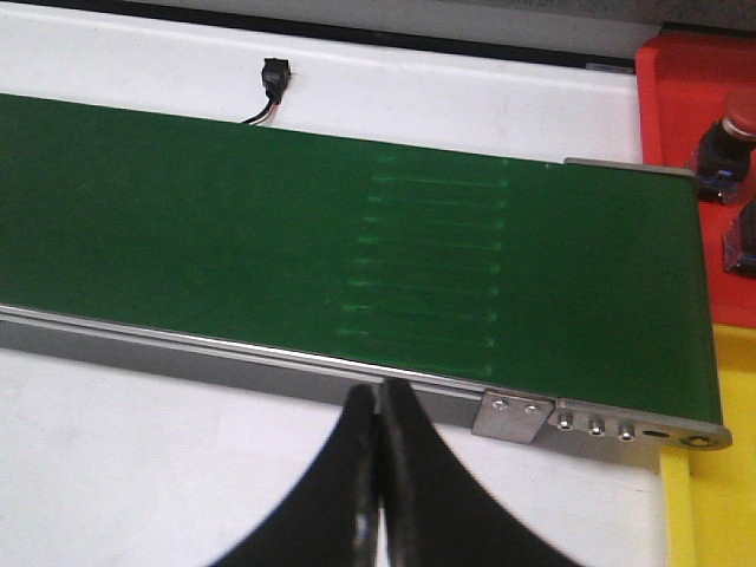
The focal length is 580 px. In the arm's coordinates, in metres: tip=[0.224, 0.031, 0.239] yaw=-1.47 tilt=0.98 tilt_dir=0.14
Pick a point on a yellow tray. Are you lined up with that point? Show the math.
Yellow tray: pixel (710, 487)
Where the gripper would land if lowered straight down: (412, 565)
Error right in the picture ≈ 0.163 m
Error up in the picture ≈ 0.043 m
Picture right, in the arm's axes = (cos(yaw), sin(yaw)) = (cos(-1.47), sin(-1.47)) = (0.101, -0.995)
Picture up, in the arm's axes = (-sin(yaw), cos(yaw)) = (0.995, 0.101)
Move = error right × picture right + error up × picture up = 0.163 × (0.101, -0.995) + 0.043 × (0.995, 0.101) = (0.059, -0.158) m
Target = tip + move = (0.224, 0.031) + (0.059, -0.158) = (0.283, -0.127) m
Distance to move = √(0.059² + (-0.158)²) = 0.169 m
Lined up (within 0.02 m)? 0.169 ≥ 0.02, so no
